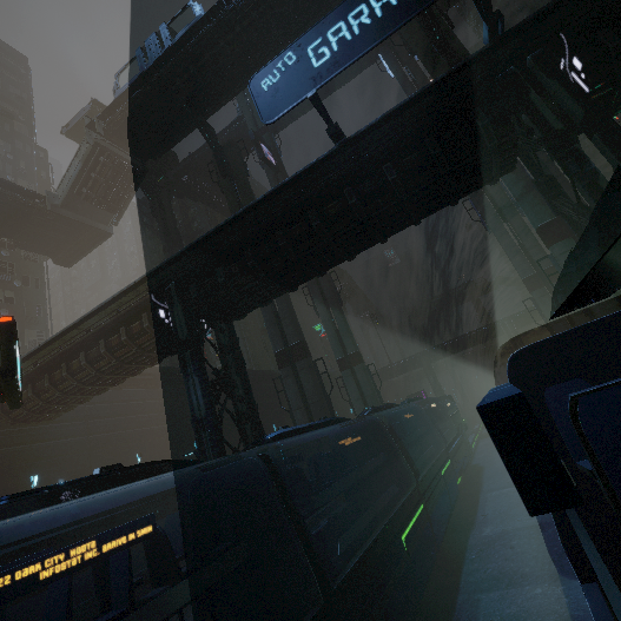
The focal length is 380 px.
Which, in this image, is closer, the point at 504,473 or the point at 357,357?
the point at 504,473

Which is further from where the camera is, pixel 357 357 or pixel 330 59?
pixel 357 357

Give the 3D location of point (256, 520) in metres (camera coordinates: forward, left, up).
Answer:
(7.46, 1.07, -4.01)

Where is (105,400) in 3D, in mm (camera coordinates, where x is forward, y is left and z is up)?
(24382, 13542, -5827)

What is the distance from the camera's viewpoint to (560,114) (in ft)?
36.1

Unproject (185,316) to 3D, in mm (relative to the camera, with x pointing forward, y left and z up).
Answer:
(14466, 4908, -193)

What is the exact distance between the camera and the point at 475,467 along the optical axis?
31.7m

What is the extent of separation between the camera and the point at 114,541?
4357 mm

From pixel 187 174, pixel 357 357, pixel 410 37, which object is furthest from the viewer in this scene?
pixel 187 174

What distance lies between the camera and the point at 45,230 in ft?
94.4

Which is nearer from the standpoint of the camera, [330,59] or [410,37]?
[330,59]

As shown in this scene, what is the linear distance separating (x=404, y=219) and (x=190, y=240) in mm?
62289

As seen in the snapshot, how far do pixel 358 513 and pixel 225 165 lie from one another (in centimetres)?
2397

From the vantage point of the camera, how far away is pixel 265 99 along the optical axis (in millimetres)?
10687

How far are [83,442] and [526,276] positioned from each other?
3119 cm

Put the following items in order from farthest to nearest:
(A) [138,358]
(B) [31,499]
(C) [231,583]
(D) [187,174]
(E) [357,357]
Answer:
(D) [187,174]
(E) [357,357]
(A) [138,358]
(C) [231,583]
(B) [31,499]

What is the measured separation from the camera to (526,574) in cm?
1279

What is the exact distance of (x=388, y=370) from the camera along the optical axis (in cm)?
6556

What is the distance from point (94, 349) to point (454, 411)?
26190 mm

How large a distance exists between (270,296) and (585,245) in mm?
12803

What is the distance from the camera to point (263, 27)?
72.8 ft

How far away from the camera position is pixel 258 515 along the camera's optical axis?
294 inches

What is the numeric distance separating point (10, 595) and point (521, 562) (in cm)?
1529
